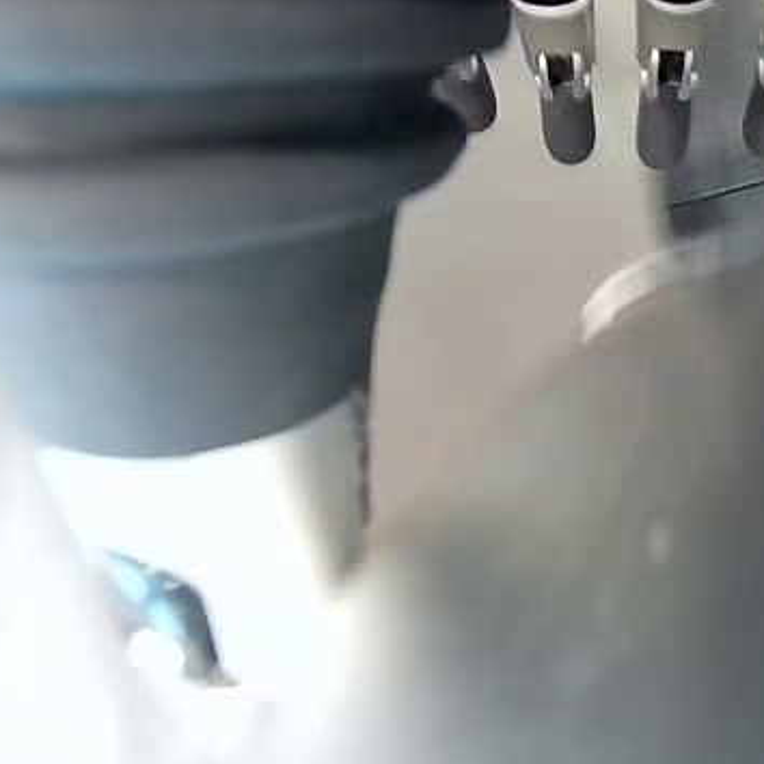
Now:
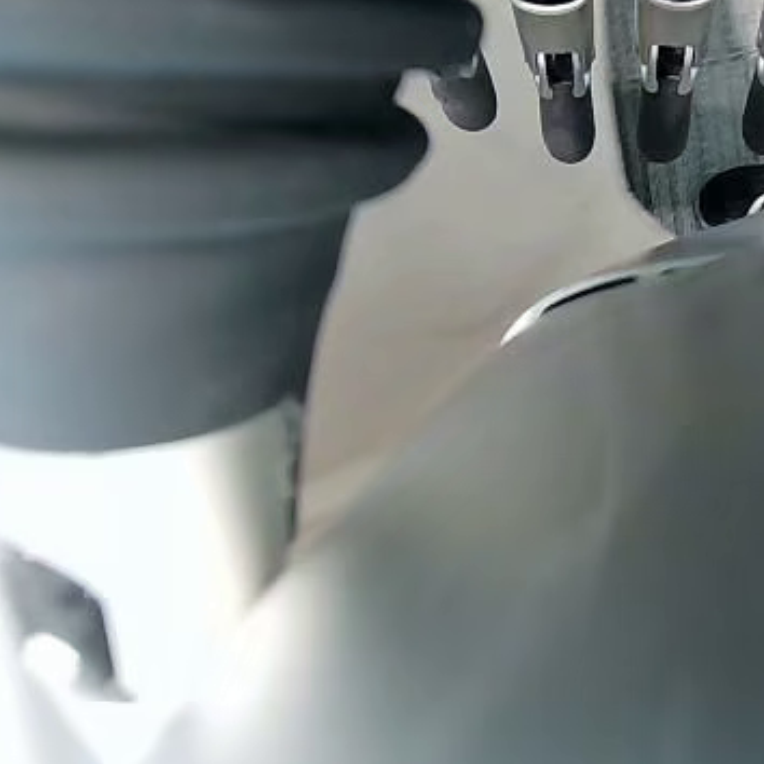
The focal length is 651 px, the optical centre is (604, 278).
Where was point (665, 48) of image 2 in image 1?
on the gripper
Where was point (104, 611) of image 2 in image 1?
moved
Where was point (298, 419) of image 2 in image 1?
on the gripper
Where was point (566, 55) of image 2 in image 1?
on the gripper
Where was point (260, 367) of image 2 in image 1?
on the gripper
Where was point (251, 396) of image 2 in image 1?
on the gripper
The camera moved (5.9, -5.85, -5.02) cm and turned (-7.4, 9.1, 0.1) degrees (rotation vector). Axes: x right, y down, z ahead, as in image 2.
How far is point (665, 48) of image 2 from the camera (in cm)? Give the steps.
In image 1: it moves with the camera, so can't triangulate
Depth ≈ 15.0 cm
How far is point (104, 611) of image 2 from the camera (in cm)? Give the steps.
In image 1: it moved, so can't triangulate
Depth ≈ 6.5 cm
